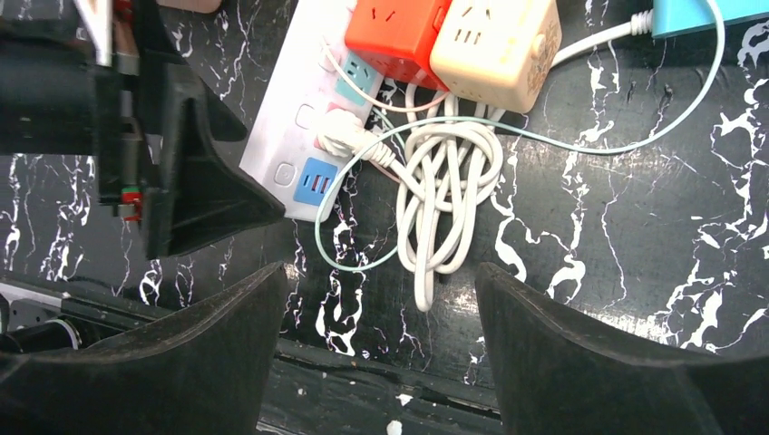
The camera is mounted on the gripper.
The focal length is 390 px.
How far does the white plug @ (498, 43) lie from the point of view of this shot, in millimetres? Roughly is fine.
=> It's 215 mm away.
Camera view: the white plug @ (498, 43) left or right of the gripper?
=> Right, judging by the image.
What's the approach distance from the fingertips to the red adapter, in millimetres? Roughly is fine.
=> Something like 164 mm.
